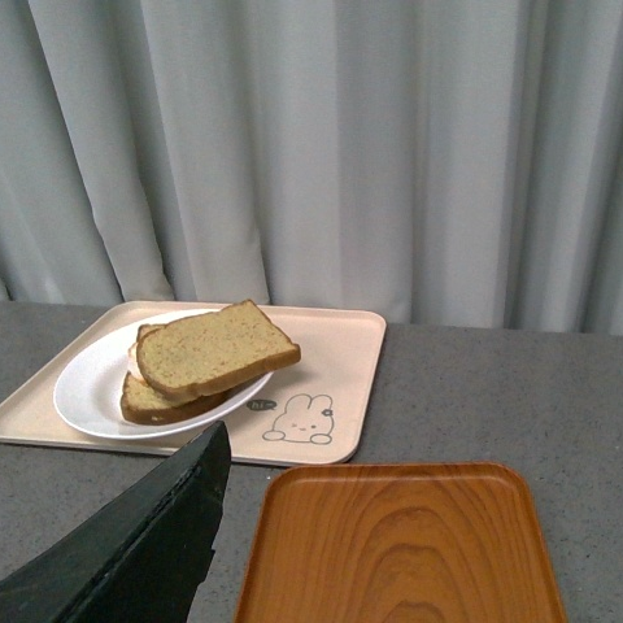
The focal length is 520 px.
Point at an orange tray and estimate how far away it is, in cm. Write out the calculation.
Location: (434, 541)
Endpoints: (253, 543), (543, 543)
Span in the image = 543 - 253 = 290 px
Physical span ~ 22.5 cm
Depth = focal length * physical span / span in the image = 520 * 22.5 / 290 = 40.3 cm
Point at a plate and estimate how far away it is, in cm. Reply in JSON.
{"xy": [87, 388], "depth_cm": 57.3}
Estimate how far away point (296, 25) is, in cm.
51.7
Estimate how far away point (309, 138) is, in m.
0.58
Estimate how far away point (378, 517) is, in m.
0.43
